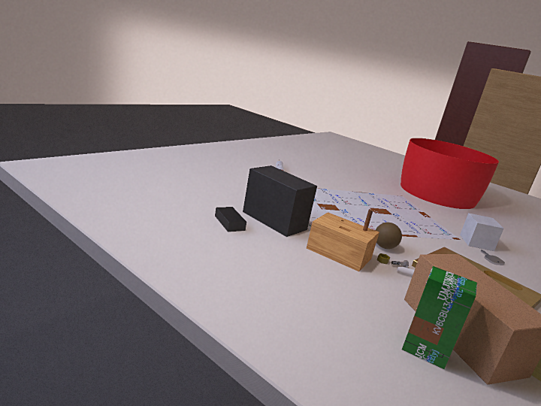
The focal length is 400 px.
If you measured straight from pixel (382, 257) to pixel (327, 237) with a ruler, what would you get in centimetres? 9
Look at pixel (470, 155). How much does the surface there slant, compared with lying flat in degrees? 89
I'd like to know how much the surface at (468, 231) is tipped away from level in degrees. 90
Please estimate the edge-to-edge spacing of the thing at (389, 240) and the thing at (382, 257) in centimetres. 2
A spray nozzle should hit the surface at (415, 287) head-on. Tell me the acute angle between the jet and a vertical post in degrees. 90
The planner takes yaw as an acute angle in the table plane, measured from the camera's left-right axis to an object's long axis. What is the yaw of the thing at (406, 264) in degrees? 6
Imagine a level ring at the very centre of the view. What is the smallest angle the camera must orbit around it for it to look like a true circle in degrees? 69
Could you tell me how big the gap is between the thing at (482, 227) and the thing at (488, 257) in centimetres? 1
